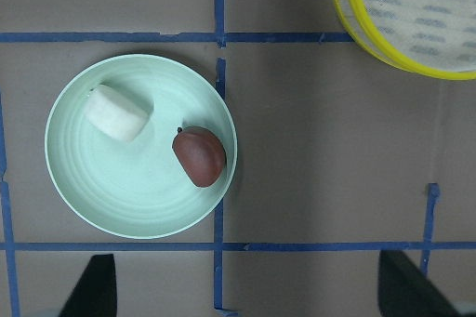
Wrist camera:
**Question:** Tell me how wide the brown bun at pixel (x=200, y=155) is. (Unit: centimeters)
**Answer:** Roughly 4.7 cm.

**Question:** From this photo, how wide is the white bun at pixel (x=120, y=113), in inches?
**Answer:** 1.7 in, roughly.

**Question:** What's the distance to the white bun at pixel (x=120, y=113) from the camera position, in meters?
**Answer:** That's 0.431 m.

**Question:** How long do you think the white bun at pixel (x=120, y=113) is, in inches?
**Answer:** That's around 2.5 in.

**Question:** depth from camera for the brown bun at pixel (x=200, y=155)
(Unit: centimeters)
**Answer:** Its depth is about 43.4 cm.

